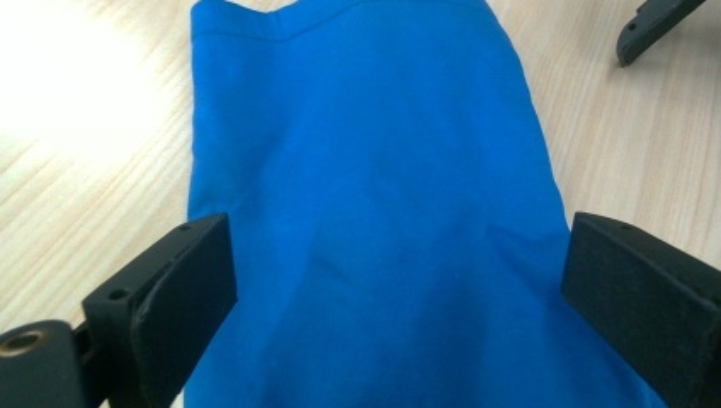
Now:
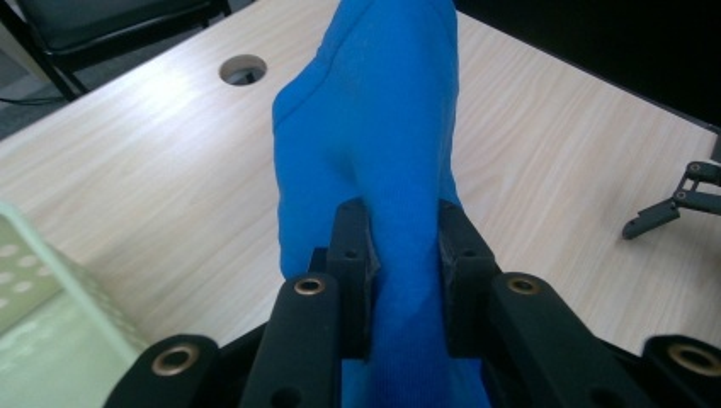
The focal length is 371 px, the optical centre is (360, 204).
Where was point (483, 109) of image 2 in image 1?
out of view
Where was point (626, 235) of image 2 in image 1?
[623, 55]
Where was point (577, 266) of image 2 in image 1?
[553, 122]
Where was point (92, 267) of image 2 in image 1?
out of view
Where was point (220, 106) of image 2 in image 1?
out of view
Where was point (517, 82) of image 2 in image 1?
out of view
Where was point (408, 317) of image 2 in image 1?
moved
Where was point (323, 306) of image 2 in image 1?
on the gripper
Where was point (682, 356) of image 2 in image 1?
on the gripper
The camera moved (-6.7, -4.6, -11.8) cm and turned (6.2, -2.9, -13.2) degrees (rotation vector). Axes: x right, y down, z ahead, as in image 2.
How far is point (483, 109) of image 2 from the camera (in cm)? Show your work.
Match in image 1: out of view, so can't triangulate
Depth ~ 36.9 cm
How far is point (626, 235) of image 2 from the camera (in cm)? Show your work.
Match in image 1: (623, 55)
Lens distortion: small
With the camera's turn undone = (623, 55) rotated by (-6.2, 2.9, 13.2) degrees = (667, 160)
Parallax in y = 160 - 235 = -75 px
Pixels from centre = 160 - 204 = -44 px
Depth = (focal length * move down - pixels from centre * move ahead) / parallax = (371 * (-4.6) - (-44) * (-11.8)) / (-75) = (-1706.6 - 519.2) / (-75) = -2225.8 / (-75) = 29.7 cm
